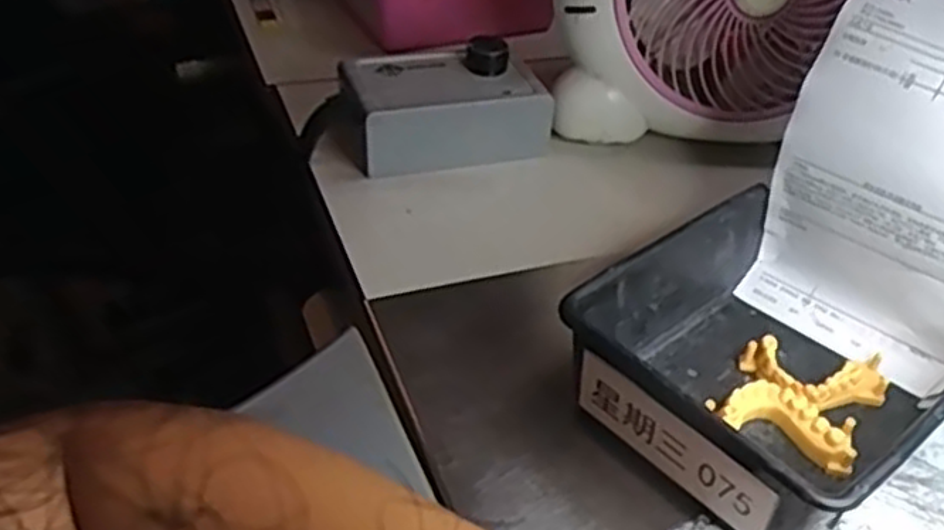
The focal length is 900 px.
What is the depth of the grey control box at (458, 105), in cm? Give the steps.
Edges: (342, 124), (554, 104)
True size ≈ 14.8 cm
Size in pixels = √((554 − 342)² + (124 − 104)²) = 213 px
Depth = focal length × true size ÷ size in pixels = 900 × 14.8 ÷ 213 = 62.5 cm
